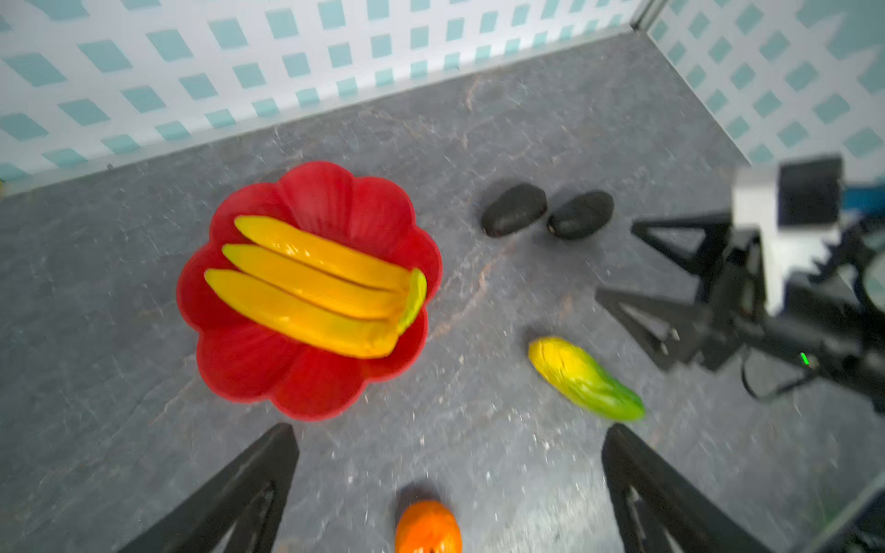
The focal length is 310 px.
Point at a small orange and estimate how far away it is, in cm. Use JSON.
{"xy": [428, 532], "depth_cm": 26.9}
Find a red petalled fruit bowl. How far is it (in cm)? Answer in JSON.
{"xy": [253, 363], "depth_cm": 30.4}
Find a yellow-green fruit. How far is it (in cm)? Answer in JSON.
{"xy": [563, 363], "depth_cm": 32.6}
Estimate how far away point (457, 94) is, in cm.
48.6
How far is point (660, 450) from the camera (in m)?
0.35
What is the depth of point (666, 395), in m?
0.38
